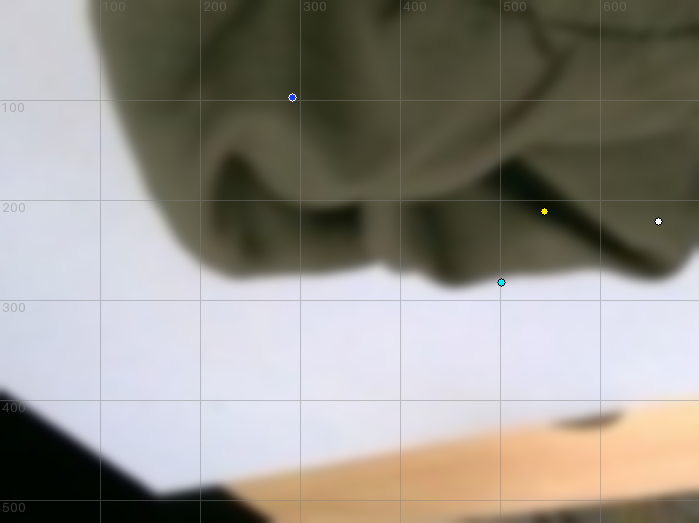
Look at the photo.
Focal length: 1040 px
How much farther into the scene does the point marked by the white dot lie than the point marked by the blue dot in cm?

7.6

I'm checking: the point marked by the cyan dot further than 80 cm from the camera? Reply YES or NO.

NO

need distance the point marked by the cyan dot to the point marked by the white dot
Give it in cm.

14.9

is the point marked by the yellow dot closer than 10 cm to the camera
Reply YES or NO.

NO

